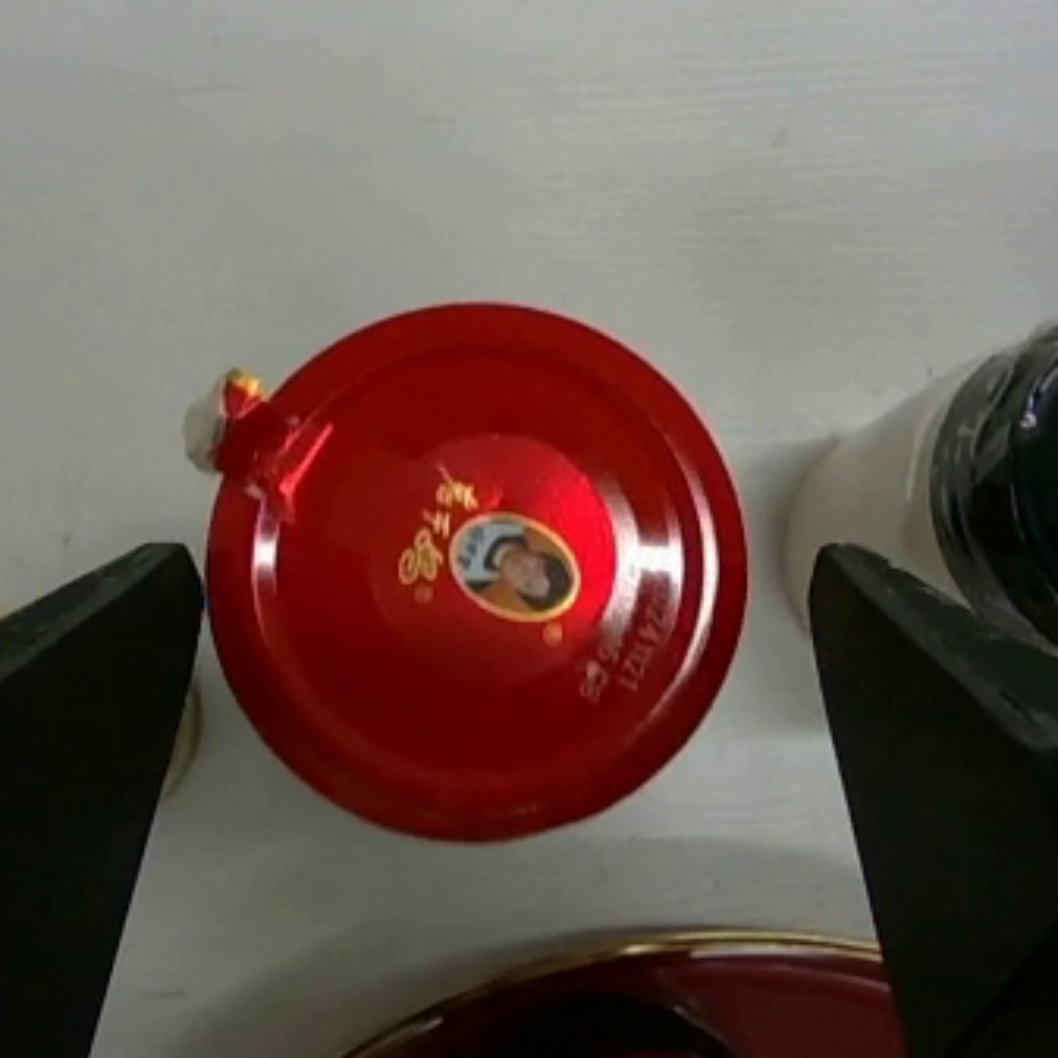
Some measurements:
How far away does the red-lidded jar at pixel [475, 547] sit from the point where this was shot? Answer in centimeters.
14.7
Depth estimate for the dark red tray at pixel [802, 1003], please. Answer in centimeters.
26.3
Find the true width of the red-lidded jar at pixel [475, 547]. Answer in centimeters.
6.5
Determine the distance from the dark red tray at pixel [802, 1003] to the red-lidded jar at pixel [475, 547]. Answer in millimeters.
172
